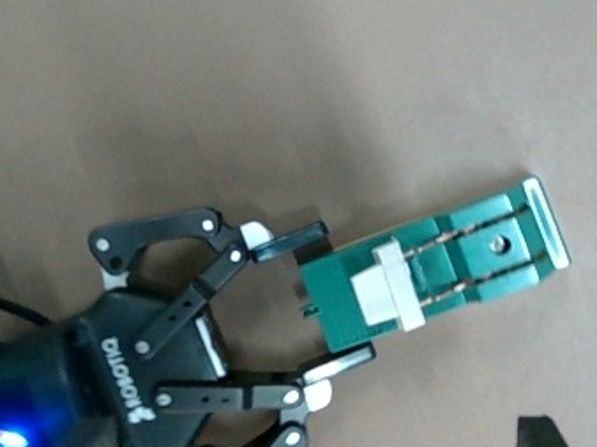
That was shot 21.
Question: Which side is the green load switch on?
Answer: right

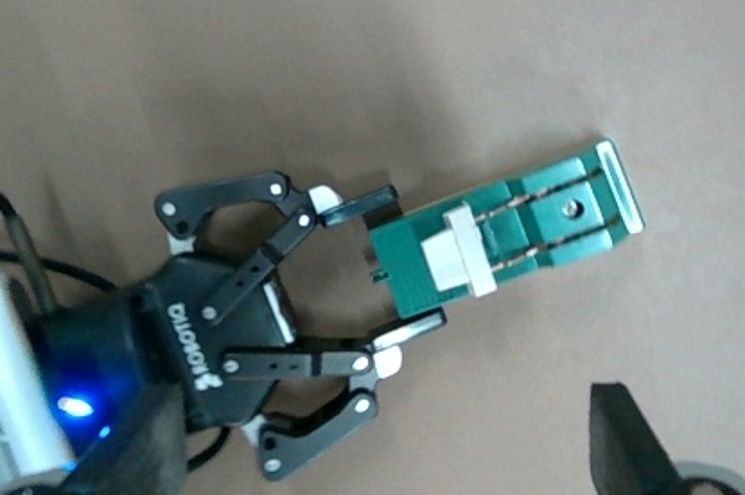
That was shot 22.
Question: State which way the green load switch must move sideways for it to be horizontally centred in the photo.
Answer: left

